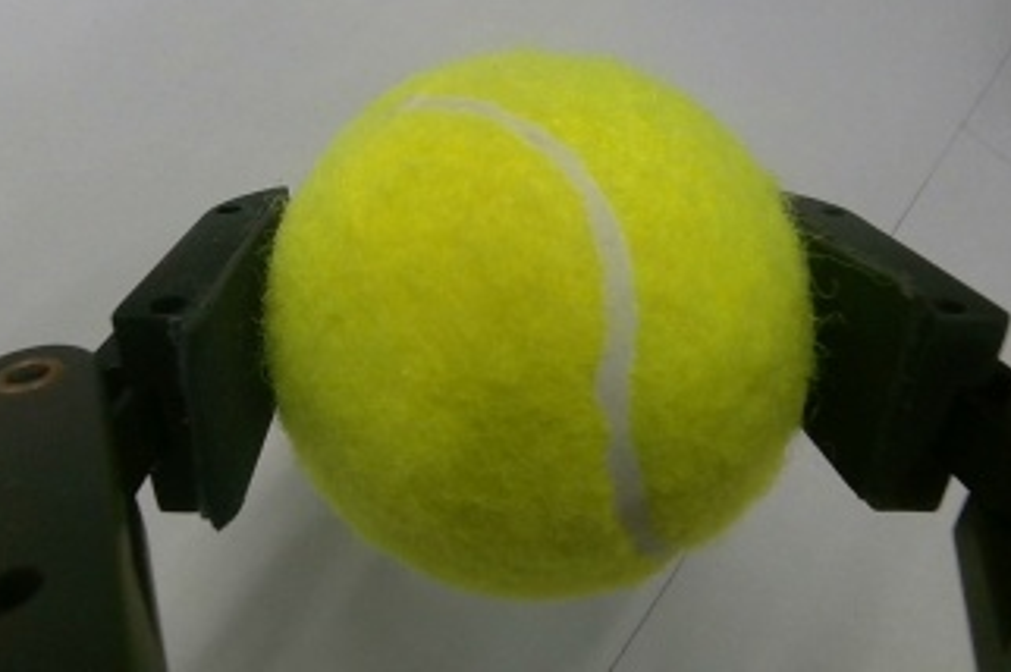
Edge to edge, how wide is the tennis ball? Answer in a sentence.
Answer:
To grasp the tennis ball, the gripper must open about 7 centimetres.
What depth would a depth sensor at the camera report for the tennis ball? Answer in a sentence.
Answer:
From where the picture was taken, the tennis ball is about 7 centimetres away.
